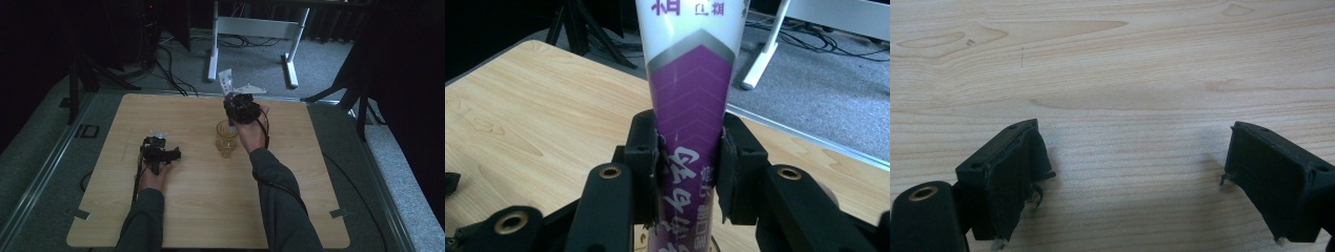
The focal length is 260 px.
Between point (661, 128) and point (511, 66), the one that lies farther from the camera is point (511, 66).
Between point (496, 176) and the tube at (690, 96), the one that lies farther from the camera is point (496, 176).
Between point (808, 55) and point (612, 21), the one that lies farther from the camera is point (808, 55).
